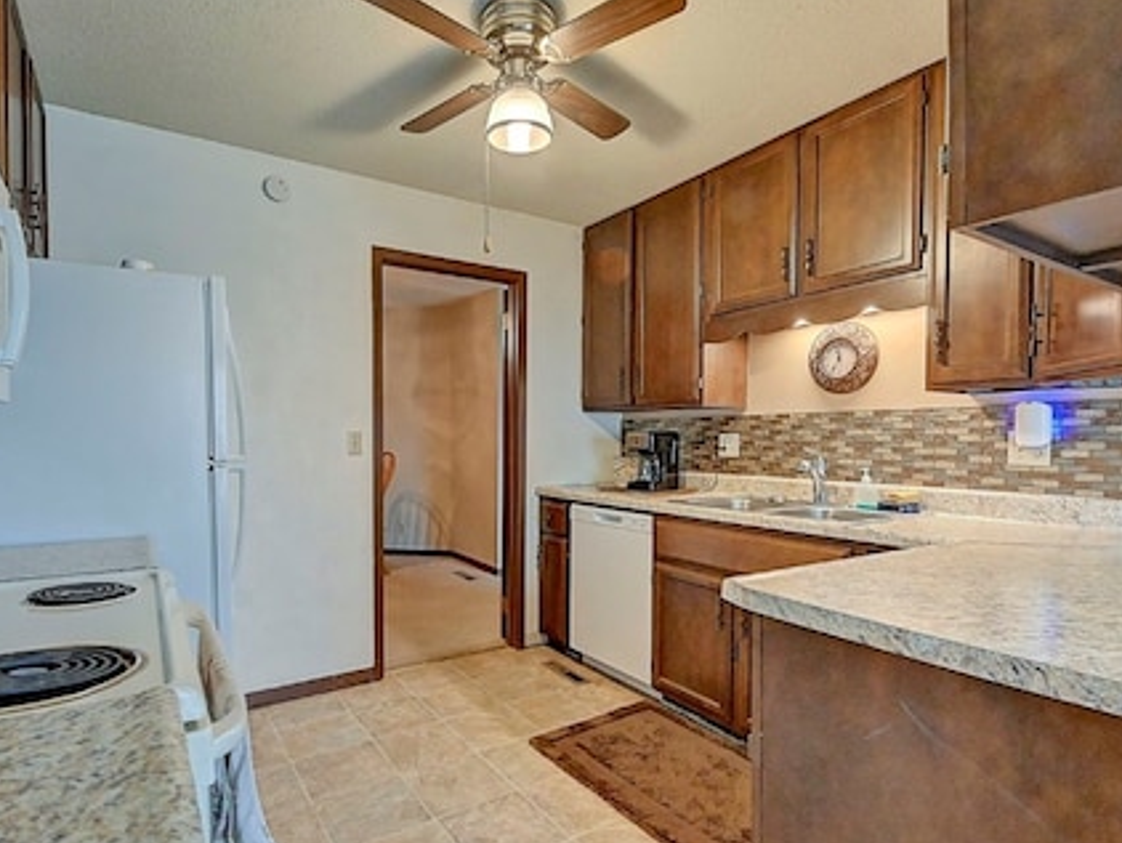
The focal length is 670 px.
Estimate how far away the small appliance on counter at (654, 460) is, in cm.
337.7
